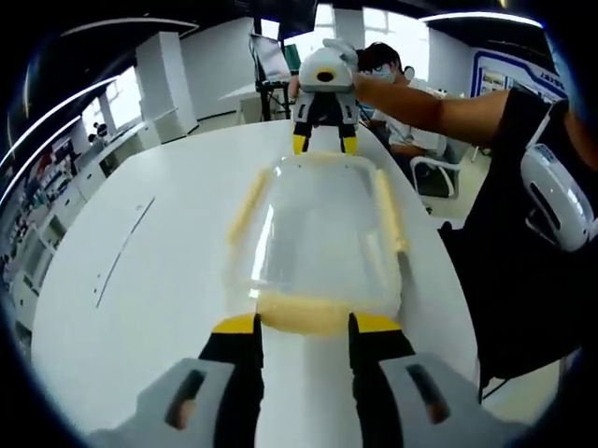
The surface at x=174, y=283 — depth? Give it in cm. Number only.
22.1
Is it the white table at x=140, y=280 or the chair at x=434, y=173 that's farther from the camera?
chair
